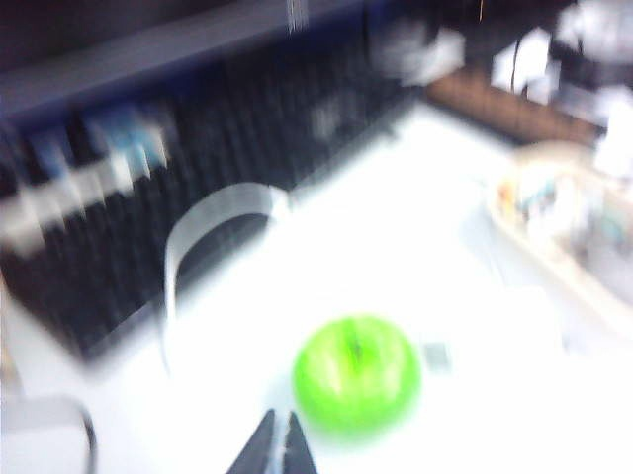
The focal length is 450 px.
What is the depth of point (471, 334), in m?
0.297
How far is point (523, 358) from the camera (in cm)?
28.5
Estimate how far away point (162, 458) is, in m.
0.280
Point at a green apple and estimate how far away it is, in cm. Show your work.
Position in the image: (356, 375)
Endpoints: (303, 412), (408, 340)
Size in pixels = √((408 - 303)² + (412 - 340)²) = 127 px
Physical size ≈ 7.1 cm
Depth = focal length × physical size / size in pixels = 450 × 7.1 / 127 = 25.2 cm
